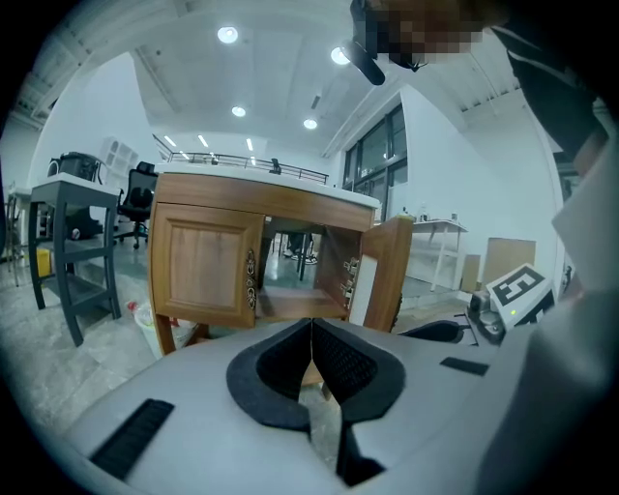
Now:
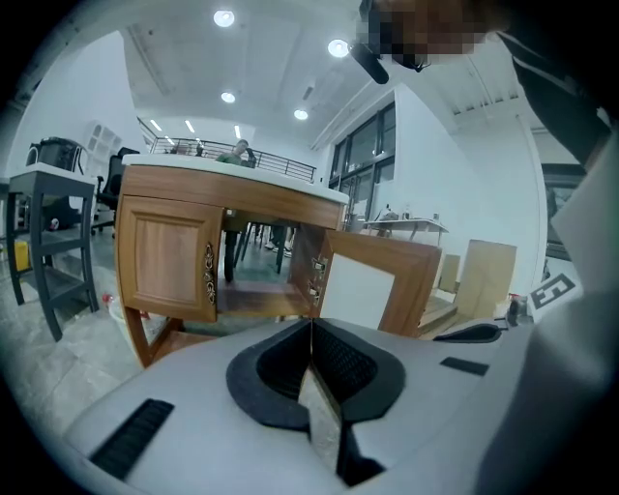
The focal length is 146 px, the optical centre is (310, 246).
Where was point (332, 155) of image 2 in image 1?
[343, 161]
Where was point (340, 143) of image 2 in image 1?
[351, 149]
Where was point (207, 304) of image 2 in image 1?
[247, 309]
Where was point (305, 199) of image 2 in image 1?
[336, 204]
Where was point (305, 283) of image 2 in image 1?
[336, 288]
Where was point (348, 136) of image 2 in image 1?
[358, 142]
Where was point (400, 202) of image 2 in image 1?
[417, 204]
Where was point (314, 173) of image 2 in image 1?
[327, 180]
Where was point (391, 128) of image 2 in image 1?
[400, 130]
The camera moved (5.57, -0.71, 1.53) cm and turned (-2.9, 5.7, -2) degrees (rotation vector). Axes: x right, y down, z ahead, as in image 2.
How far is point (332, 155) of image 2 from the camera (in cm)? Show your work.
Match in image 1: (343, 161)
Lens distortion: too large to triangulate
Depth ≈ 527.3 cm
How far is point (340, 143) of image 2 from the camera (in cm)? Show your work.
Match in image 1: (351, 149)
Lens distortion: too large to triangulate
Depth ≈ 496.6 cm
